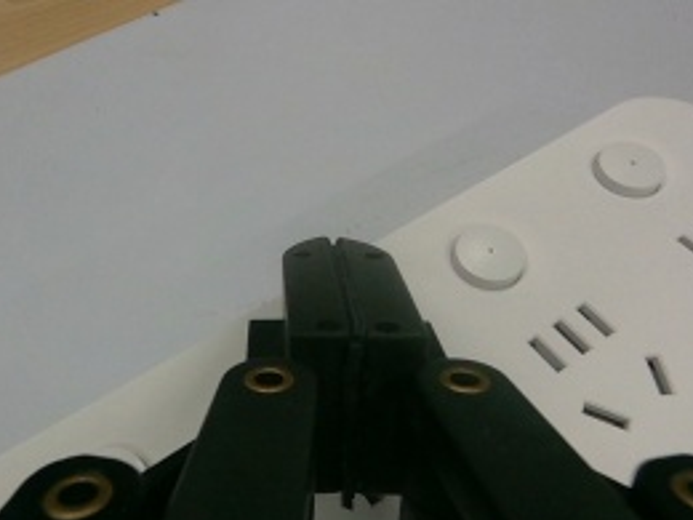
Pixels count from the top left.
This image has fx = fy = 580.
From the middle of the image, which direction, right or left, should a sideways sweep go so that it reaches the border having never met the power strip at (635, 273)?
left
Which side of the frame, left or right, is free of the power strip?
left
If the image is split into two equal columns numbered 0 and 1 from the right, which holds the round button at (627, 166), column 1 or column 0?
column 0
